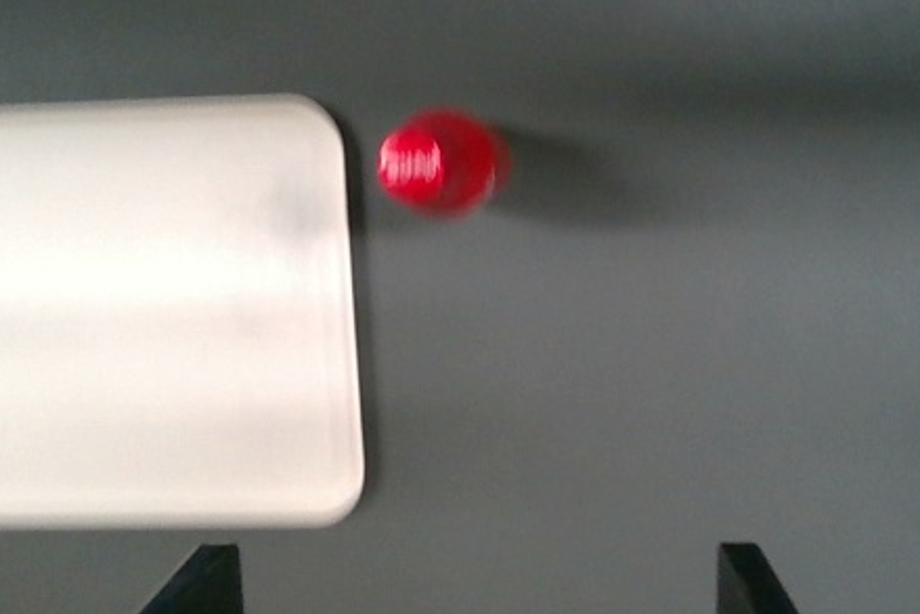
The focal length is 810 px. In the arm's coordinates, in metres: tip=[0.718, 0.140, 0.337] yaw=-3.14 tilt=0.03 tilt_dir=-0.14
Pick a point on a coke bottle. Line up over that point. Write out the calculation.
Coke bottle: at (441, 164)
Spot straight below the gripper: (522, 299)
Gap right in the picture ≈ -0.026 m
Gap up in the picture ≈ 0.080 m
Picture right, in the arm's axes = (cos(yaw), sin(yaw)) = (cos(-3.14), sin(-3.14)) = (-1.000, -0.002)
Picture up, in the arm's axes = (-sin(yaw), cos(yaw)) = (0.002, -1.000)
Move = gap right × picture right + gap up × picture up = -0.026 × (-1.000, -0.002) + 0.080 × (0.002, -1.000) = (0.026, -0.080) m
Goal = tip + move = (0.718, 0.140) + (0.026, -0.080) = (0.744, 0.060) m
Length of the move = √(0.026² + (-0.080)²) = 0.084 m
Lined up to begin with (within 0.02 m)? 0.084 ≥ 0.02, so no
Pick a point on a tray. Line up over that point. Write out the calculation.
Tray: at (93, 313)
Spot straight below the gripper: (522, 299)
Gap right in the picture ≈ -0.269 m
Gap up in the picture ≈ -0.004 m
Picture right, in the arm's axes = (cos(yaw), sin(yaw)) = (cos(-3.14), sin(-3.14)) = (-1.000, -0.002)
Picture up, in the arm's axes = (-sin(yaw), cos(yaw)) = (0.002, -1.000)
Move = gap right × picture right + gap up × picture up = -0.269 × (-1.000, -0.002) + (-0.004) × (0.002, -1.000) = (0.269, 0.005) m
Goal = tip + move = (0.718, 0.140) + (0.269, 0.005) = (0.987, 0.145) m
Length of the move = √(0.269² + 0.005²) = 0.269 m
Lined up to begin with (within 0.02 m)? 0.269 ≥ 0.02, so no
